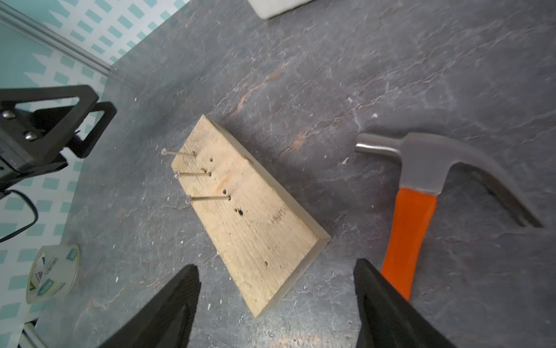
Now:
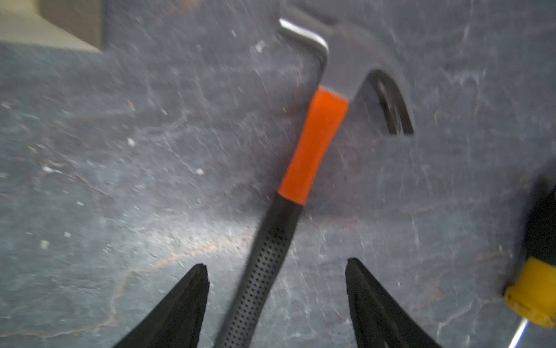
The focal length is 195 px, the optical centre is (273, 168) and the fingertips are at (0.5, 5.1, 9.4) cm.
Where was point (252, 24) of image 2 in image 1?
[337, 148]
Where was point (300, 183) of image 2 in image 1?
[397, 279]
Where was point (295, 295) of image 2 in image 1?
out of view
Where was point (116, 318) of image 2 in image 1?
out of view
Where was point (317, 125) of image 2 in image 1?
[405, 219]
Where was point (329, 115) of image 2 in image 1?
[417, 209]
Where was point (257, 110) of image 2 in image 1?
[348, 208]
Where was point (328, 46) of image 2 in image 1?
[400, 153]
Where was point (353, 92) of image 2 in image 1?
[439, 186]
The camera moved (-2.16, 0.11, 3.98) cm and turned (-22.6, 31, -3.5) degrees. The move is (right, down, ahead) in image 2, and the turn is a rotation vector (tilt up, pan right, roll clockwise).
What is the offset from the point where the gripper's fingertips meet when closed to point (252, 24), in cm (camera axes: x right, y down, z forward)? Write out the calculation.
In image 1: (337, 148)
Lens distortion: small, but non-square pixels can throw off triangulation
Depth ≈ 13.7 cm
Right of the camera ≈ -1.5 cm
Down from the camera ≈ -9.5 cm
Offset = (right, down, depth) - fingertips = (-1.5, -9.5, 13.7) - (0.5, 5.1, 9.4) = (-2.0, -14.6, 4.3) cm
Between the fingers? no
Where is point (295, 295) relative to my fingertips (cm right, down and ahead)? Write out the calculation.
In image 1: out of view, so can't triangulate
Depth ≈ 16.3 cm
Right of the camera ≈ 1.8 cm
Down from the camera ≈ 9.9 cm
Offset = (right, down, depth) - fingertips = (1.8, 9.9, 16.3) - (0.5, 5.1, 9.4) = (1.3, 4.8, 6.9) cm
Between the fingers? no
